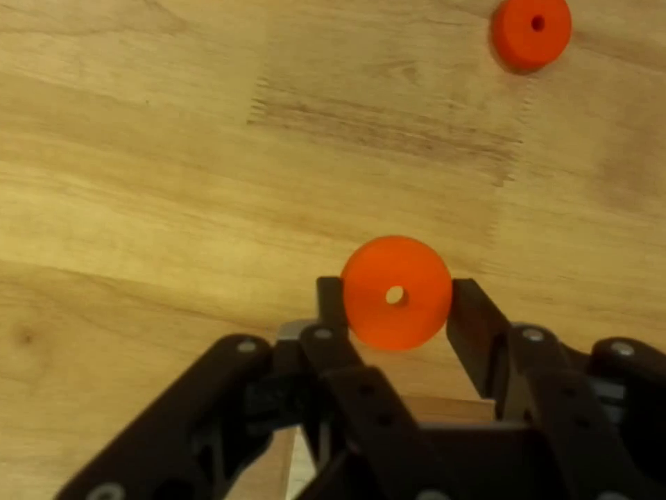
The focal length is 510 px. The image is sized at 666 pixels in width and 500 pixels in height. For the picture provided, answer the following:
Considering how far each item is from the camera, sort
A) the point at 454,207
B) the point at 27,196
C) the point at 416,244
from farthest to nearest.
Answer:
the point at 454,207, the point at 27,196, the point at 416,244

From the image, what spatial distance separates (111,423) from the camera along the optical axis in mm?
223

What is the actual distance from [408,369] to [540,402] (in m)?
0.164

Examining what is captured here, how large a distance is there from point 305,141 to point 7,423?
0.589 ft

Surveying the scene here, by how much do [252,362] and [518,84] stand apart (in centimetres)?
21.0

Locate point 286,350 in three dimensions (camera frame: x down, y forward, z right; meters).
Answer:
(0.025, 0.127, -0.012)

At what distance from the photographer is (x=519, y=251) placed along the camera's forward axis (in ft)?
0.871

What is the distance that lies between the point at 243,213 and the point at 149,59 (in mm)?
76

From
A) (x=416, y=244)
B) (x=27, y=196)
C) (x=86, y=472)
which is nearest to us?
(x=86, y=472)

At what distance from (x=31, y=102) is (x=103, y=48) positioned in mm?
37

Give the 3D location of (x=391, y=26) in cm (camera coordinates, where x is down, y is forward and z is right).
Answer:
(-10.3, 23.8, 2.7)

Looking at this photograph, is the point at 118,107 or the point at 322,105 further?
the point at 322,105

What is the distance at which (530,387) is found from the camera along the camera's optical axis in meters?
0.100

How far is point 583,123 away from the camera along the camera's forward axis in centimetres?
26.8

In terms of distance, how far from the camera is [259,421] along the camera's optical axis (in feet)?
0.381

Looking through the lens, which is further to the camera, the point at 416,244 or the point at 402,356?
the point at 402,356

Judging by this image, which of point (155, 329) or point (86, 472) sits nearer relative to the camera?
point (86, 472)

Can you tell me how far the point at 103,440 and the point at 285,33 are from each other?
199mm

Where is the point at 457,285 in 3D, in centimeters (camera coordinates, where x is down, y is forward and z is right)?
(1.1, 16.3, 3.9)

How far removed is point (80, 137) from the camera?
20.9cm

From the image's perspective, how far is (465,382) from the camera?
26.5cm

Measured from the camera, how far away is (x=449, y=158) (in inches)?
9.89

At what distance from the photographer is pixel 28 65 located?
202 mm
